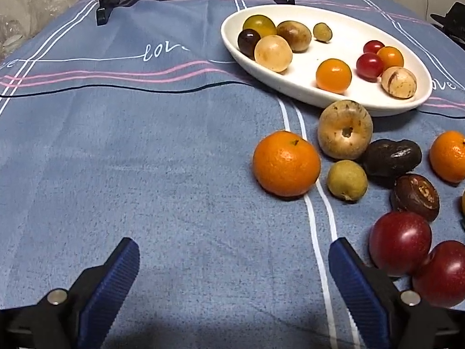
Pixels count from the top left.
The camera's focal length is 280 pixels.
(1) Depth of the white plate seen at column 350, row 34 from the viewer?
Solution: 360 millimeters
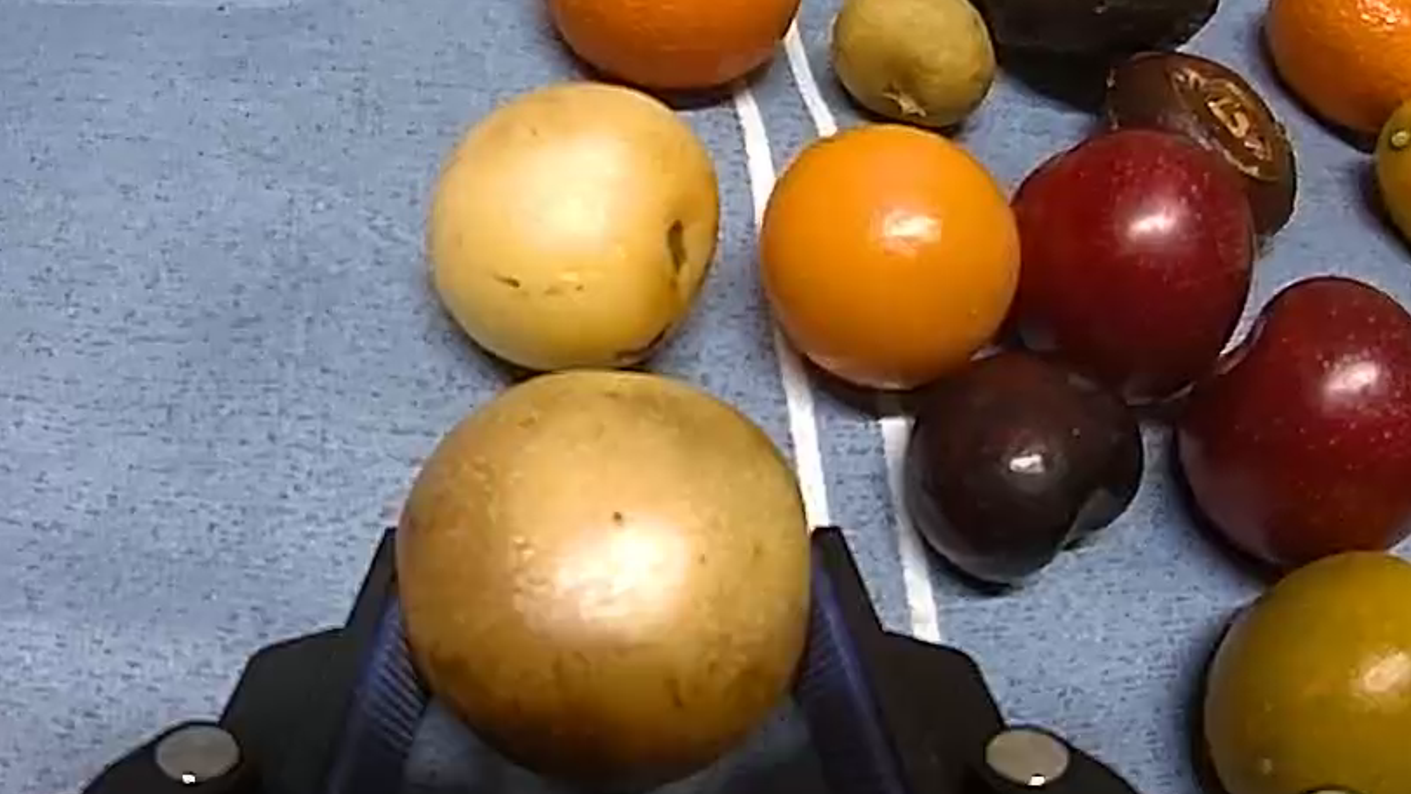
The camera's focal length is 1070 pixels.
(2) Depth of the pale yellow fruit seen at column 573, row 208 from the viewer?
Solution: 128 millimeters
